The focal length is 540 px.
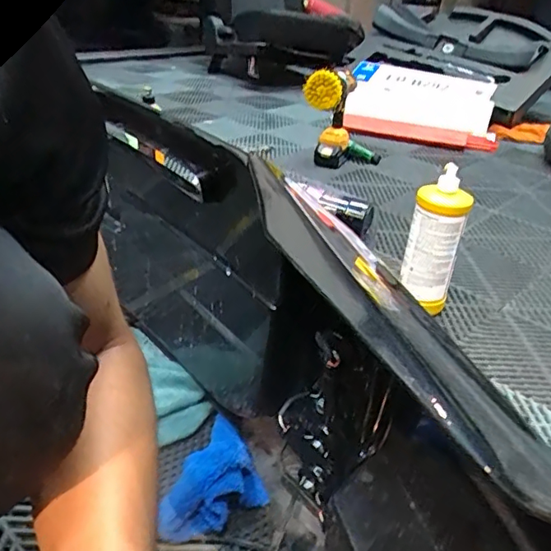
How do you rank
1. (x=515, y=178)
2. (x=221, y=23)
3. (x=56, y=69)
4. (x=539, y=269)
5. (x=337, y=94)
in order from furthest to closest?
1. (x=221, y=23)
2. (x=515, y=178)
3. (x=337, y=94)
4. (x=539, y=269)
5. (x=56, y=69)

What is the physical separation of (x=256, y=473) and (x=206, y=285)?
0.211m

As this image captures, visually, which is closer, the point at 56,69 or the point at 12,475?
the point at 12,475

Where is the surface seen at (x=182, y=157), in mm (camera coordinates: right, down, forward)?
(-87, -111, 510)

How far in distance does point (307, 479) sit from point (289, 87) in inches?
90.47

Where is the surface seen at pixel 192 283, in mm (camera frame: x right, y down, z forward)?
(-93, 9, 600)

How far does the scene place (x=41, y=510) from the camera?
0.986ft

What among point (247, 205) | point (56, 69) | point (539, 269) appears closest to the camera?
point (56, 69)

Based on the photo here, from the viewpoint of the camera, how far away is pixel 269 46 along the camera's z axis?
250.9 centimetres

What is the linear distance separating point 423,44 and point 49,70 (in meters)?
2.614

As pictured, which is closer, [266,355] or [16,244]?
[16,244]

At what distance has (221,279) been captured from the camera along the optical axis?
54.8cm

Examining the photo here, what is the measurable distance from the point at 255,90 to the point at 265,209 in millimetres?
2313

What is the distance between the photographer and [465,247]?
4.046 ft

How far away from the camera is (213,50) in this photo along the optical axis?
2.695 m

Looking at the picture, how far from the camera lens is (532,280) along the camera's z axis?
1.201 metres

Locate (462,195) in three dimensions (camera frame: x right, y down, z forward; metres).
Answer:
(0.297, -0.127, 0.856)

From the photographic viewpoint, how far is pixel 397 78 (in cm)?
232.8

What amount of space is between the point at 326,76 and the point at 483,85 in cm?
122.6

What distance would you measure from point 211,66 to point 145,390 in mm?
2655

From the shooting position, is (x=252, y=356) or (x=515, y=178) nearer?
(x=252, y=356)

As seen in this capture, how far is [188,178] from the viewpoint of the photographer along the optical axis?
1.666ft

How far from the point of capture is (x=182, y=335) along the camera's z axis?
2.113 feet
